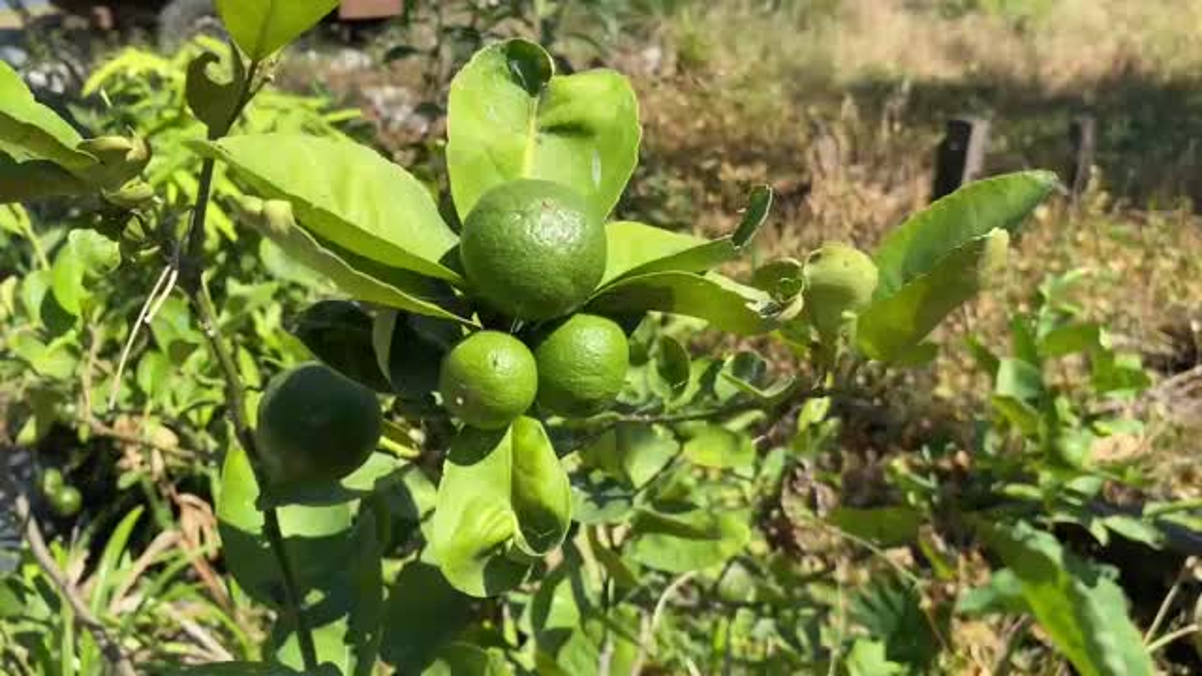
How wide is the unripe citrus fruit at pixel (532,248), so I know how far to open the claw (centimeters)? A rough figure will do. Best guess: 4 centimeters.
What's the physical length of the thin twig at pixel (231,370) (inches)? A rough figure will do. It measures roughly 7 inches.
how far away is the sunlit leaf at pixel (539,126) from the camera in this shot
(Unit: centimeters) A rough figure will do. Approximately 57 centimeters.
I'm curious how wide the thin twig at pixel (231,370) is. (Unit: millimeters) Approximately 4 millimeters.
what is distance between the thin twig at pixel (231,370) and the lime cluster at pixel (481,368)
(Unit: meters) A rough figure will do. Roughly 0.10 meters.
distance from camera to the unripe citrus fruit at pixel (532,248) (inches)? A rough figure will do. Its depth is about 20 inches.
